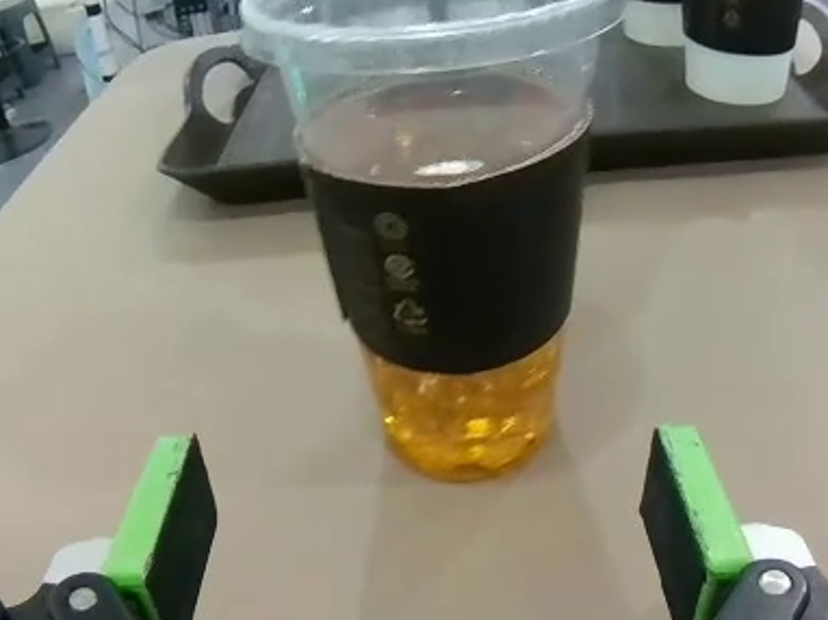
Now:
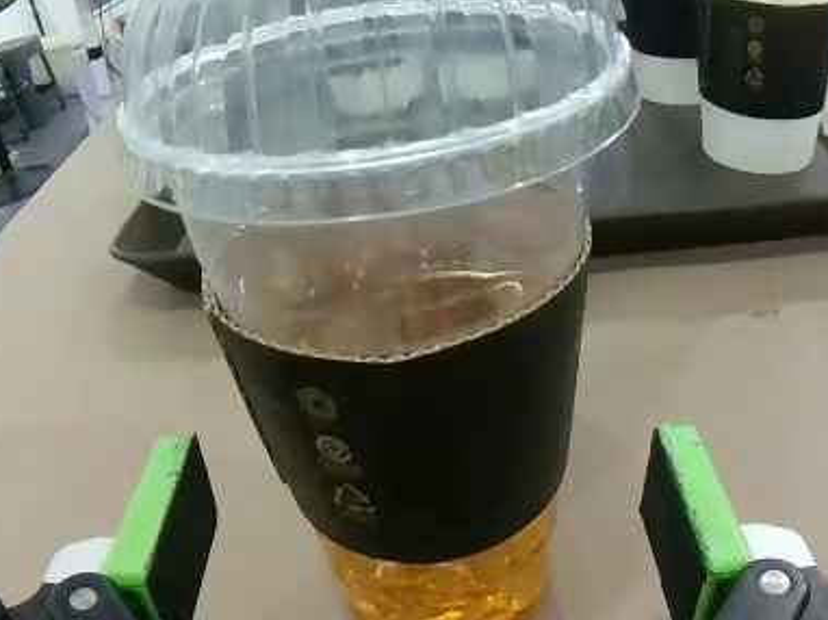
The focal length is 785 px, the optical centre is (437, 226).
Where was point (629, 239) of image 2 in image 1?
[621, 155]
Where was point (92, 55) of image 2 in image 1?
[90, 12]
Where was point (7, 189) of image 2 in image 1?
[3, 147]
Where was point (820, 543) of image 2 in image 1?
[785, 396]
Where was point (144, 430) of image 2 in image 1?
[195, 317]
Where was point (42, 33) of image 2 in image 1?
out of view
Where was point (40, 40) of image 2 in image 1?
out of view
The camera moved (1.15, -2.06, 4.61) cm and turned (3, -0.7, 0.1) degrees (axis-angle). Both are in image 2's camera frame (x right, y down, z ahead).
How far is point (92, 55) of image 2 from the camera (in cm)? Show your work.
Match in image 1: (90, 12)
Lens distortion: too large to triangulate
Estimated depth: about 233.3 cm
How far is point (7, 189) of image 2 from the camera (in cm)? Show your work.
Match in image 1: (3, 147)
Lens distortion: too large to triangulate
Estimated depth: about 280.6 cm
